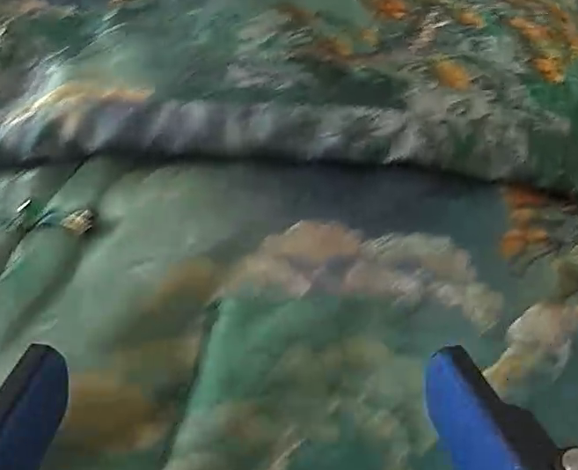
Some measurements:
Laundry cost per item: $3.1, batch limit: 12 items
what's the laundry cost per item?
Laundry costs $3.1 per item.
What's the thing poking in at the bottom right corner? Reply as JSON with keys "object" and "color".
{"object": "gripper finger", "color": "blue with a dark tip"}
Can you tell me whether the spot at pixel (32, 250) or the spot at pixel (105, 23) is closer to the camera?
The spot at pixel (32, 250).
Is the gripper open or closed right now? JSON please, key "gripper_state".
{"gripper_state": "open"}
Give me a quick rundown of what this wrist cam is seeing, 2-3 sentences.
The view is filled with soft, mostly green fabric printed with a floral-looking pattern in orange, cream and grey. A raised fold runs across the upper part. Two blue gripper fingers with dark tips poke in at the lower left and lower right.
